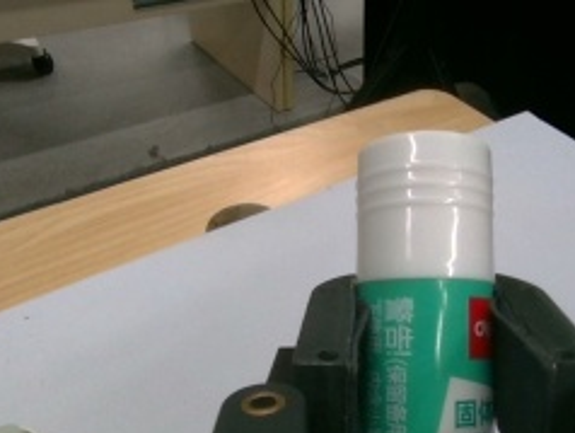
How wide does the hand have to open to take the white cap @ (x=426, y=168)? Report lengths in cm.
2.1 centimetres.
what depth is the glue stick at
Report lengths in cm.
7.8 centimetres.
